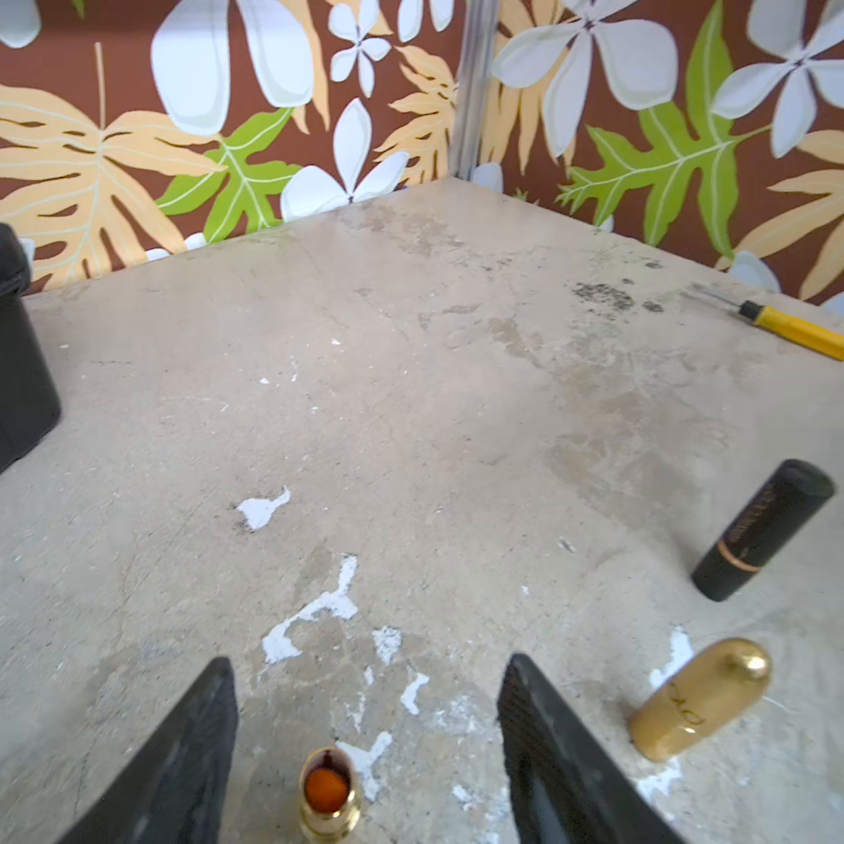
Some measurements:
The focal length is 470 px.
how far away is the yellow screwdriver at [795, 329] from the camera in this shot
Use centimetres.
roughly 41.6 cm
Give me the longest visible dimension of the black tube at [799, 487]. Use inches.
roughly 3.1 in
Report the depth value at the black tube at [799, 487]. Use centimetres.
roughly 19.2 cm
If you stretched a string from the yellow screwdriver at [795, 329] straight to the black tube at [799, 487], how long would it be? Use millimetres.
roughly 314 mm
